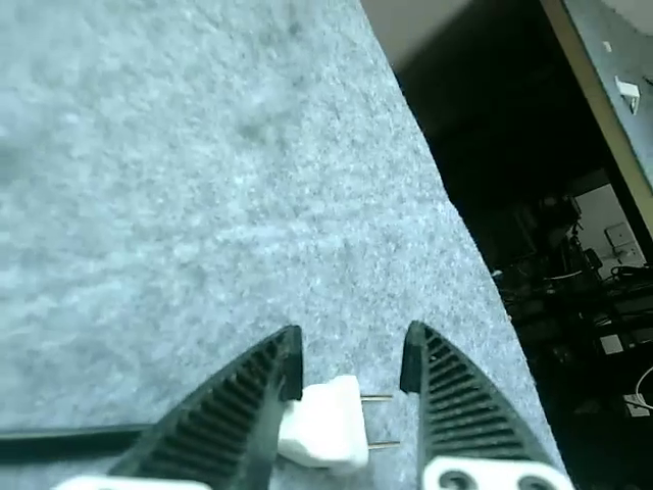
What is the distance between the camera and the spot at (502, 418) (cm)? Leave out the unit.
9.2
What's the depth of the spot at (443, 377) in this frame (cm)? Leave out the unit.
10.5
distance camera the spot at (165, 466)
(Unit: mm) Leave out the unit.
79
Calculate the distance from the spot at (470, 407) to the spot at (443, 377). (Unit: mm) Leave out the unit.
11
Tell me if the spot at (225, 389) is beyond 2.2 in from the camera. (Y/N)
Y.
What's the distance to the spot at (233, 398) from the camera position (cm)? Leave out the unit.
9.7
